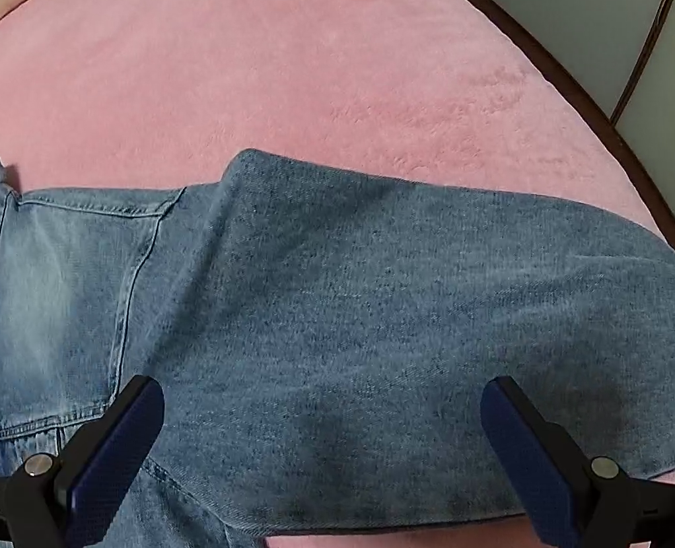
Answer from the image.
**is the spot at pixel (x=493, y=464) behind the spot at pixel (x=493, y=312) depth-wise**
no

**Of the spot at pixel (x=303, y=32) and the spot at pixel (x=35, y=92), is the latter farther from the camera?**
yes

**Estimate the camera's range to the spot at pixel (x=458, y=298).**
~21 cm

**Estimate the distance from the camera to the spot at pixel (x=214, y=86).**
~33 cm

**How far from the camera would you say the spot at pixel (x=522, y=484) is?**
~9 cm

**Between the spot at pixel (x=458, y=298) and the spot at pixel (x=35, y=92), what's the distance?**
~58 cm

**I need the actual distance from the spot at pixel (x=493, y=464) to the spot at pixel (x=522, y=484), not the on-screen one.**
~10 cm

